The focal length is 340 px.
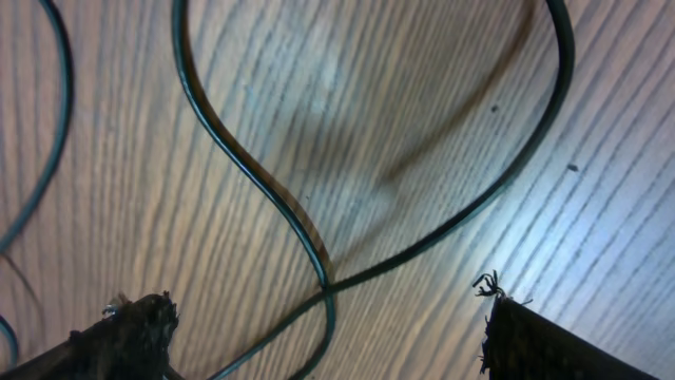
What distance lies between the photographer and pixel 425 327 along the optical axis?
7.59 inches

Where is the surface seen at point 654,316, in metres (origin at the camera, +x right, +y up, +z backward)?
(0.167, -0.067, -0.177)

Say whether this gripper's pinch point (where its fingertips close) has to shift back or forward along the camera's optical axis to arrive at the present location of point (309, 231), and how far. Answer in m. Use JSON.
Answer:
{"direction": "forward", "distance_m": 0.085}

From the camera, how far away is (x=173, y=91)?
0.532 feet

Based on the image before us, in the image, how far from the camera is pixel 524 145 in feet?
0.509

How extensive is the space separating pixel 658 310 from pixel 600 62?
13.3 centimetres

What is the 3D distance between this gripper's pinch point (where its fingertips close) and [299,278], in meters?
0.098

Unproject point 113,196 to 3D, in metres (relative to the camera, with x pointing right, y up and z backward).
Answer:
(-0.120, -0.005, -0.184)

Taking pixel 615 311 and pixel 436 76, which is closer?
pixel 436 76

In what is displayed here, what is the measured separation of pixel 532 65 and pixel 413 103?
5.1 centimetres

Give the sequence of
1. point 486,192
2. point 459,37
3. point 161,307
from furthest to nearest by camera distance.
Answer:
point 486,192 > point 459,37 > point 161,307

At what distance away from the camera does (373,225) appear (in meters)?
0.175

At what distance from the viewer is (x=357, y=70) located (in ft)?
0.497

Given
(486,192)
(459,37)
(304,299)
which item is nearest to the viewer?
(459,37)

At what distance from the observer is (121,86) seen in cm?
16.4

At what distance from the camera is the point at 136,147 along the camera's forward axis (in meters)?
0.173

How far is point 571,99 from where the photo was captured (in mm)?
147

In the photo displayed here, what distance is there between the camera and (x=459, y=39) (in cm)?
14.4

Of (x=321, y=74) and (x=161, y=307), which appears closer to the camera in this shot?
(x=161, y=307)

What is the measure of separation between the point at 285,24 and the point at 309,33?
1.1 cm

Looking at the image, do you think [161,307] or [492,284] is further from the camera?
[492,284]

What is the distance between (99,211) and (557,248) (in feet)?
0.797

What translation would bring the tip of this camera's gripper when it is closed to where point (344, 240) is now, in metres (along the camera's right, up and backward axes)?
(0.005, 0.008, -0.085)

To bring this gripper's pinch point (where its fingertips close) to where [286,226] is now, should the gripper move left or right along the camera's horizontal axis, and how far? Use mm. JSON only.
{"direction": "left", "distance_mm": 25}

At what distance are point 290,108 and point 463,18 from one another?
8.3cm

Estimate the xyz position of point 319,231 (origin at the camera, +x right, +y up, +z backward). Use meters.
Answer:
(-0.008, -0.023, -0.179)
